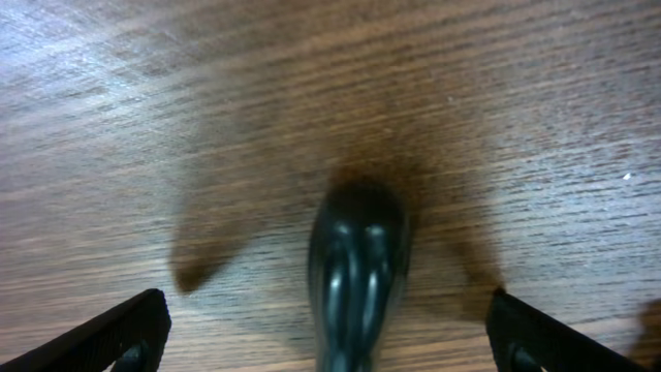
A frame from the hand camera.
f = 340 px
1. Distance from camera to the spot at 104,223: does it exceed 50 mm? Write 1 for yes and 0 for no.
1
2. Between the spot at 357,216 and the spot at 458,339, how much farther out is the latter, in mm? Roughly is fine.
25 mm.
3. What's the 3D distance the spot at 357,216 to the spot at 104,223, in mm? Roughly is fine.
70 mm.
